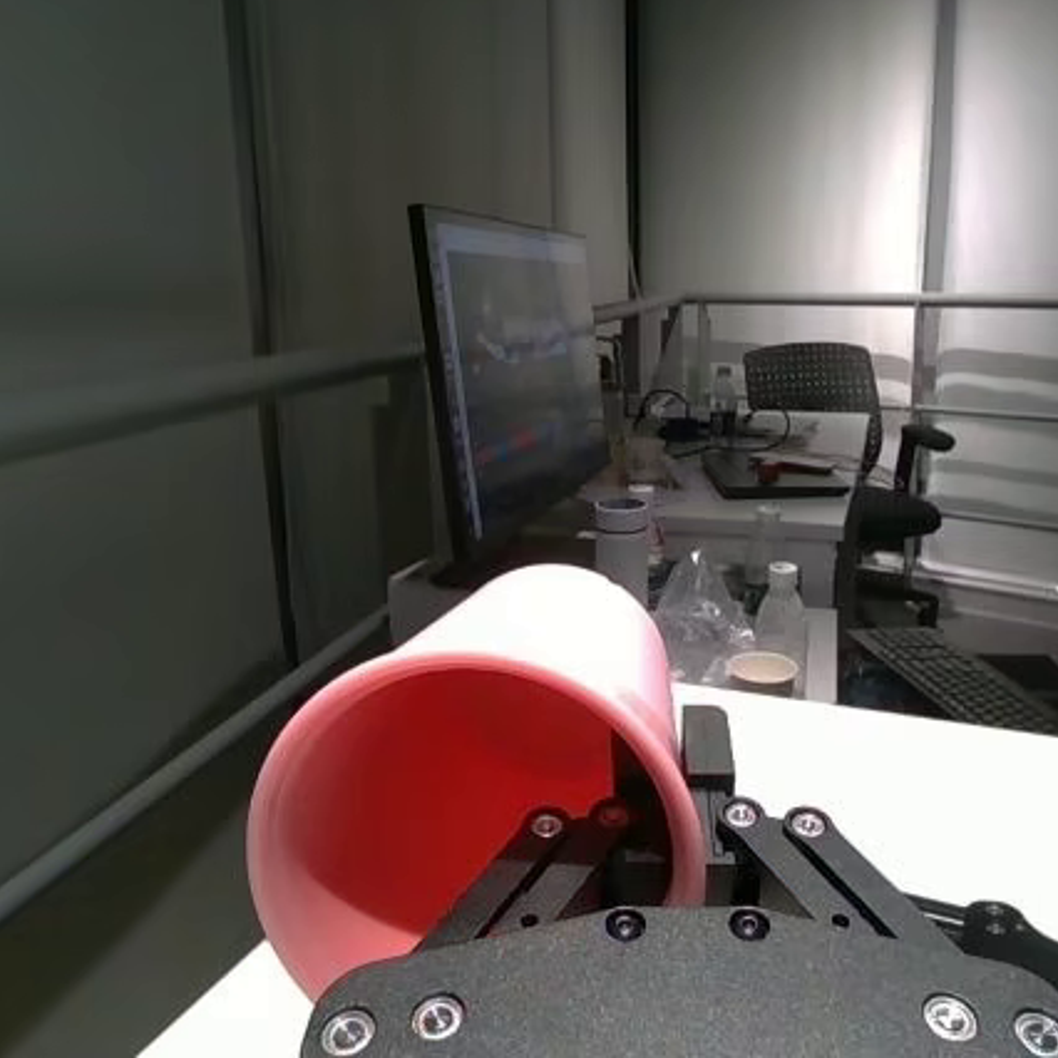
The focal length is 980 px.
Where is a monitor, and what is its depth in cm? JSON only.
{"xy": [507, 294], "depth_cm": 121.8}
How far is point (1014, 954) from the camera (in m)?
0.29
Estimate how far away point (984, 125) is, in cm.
282.9
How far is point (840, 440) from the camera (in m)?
2.88
